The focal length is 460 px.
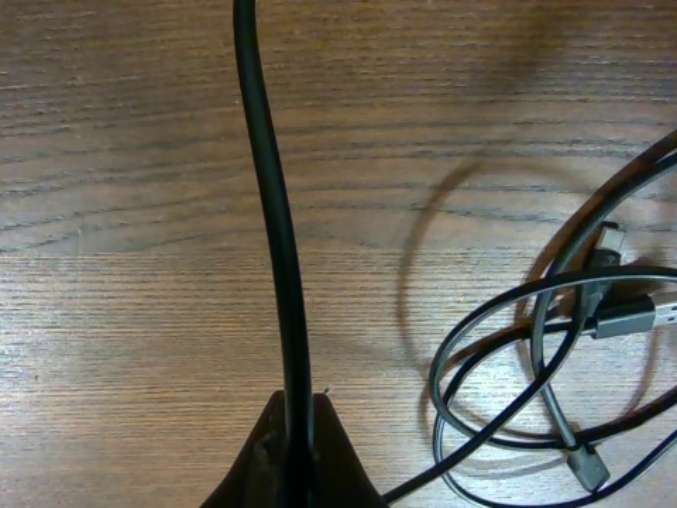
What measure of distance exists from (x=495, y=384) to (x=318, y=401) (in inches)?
4.17

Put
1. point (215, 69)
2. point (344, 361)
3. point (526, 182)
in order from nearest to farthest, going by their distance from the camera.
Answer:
point (215, 69) → point (526, 182) → point (344, 361)

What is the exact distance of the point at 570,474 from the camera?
0.660ft

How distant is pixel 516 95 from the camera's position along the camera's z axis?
124mm

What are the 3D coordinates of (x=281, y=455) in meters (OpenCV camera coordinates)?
(-0.009, 0.030, 0.067)

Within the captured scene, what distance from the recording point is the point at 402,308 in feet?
0.501

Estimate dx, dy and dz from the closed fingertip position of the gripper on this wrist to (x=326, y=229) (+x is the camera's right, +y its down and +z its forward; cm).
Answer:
(0.3, -4.1, 4.2)

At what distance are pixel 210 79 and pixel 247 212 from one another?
0.122 feet

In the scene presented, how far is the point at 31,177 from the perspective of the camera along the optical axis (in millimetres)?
121

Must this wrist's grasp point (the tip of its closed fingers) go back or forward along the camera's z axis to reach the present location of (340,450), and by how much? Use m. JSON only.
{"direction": "back", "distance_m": 0.026}

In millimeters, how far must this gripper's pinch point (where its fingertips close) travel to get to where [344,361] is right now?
67

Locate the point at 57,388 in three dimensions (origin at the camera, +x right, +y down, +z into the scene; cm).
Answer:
(-10.0, 4.8, 15.5)

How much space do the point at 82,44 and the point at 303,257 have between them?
81 mm

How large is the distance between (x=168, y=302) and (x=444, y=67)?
10.6 cm

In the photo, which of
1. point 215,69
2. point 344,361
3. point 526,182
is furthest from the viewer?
point 344,361

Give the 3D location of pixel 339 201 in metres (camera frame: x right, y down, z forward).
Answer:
(0.000, -0.015, 0.133)

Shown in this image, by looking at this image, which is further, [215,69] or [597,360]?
[597,360]

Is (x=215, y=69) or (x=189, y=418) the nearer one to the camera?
(x=215, y=69)

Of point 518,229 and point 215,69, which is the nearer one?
point 215,69

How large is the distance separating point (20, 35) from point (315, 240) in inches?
3.59

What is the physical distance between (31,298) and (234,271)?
65 millimetres

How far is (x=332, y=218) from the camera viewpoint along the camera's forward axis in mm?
135

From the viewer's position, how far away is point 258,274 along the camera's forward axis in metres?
0.142

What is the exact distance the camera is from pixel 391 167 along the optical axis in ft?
0.426

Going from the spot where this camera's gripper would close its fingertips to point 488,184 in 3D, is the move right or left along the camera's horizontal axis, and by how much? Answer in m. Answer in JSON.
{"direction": "right", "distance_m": 0.050}

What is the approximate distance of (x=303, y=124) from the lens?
0.400ft

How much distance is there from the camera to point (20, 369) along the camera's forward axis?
15.0cm
